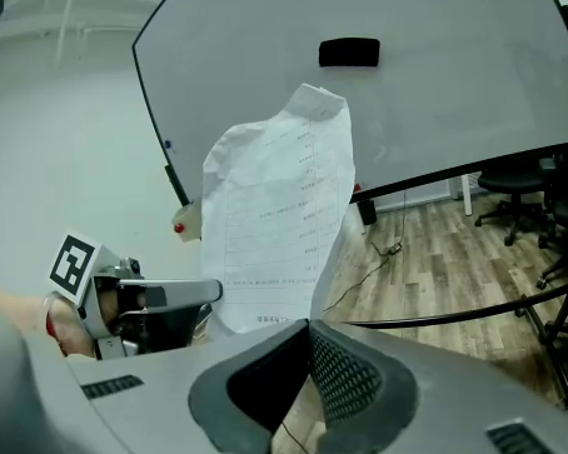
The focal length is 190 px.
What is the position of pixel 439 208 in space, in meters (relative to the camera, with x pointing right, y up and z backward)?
(1.788, 0.218, -1.767)

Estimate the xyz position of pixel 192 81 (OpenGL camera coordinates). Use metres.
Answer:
(-0.277, 0.416, -0.453)

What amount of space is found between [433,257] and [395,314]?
623 millimetres

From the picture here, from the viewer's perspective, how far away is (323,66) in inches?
12.14

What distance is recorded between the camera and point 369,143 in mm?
339

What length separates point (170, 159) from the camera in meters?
0.636

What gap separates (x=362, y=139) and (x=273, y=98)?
220 mm

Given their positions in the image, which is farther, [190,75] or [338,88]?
[190,75]

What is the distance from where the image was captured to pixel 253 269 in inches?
6.96

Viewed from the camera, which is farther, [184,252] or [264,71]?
[184,252]

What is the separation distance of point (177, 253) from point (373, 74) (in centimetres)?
194.5

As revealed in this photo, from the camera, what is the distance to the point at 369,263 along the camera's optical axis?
5.164ft

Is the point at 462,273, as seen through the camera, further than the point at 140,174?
No

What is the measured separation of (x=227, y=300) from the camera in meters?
0.185

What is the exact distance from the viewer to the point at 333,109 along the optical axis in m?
0.169

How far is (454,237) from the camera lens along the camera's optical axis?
124.3cm

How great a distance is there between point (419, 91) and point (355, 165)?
194mm

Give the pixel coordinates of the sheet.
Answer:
(279, 211)
